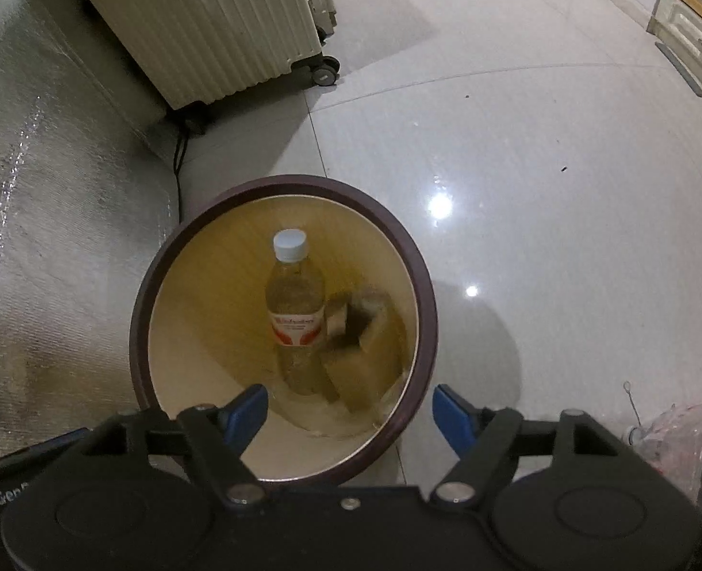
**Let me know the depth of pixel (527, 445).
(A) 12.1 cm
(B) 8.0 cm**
B

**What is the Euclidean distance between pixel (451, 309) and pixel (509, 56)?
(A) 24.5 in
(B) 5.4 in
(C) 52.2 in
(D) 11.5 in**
A

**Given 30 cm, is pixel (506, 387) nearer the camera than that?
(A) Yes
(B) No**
B

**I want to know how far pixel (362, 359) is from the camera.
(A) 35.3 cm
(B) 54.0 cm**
A

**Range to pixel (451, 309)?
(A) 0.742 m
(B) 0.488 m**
B

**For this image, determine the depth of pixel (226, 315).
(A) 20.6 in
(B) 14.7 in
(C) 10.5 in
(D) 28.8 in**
B

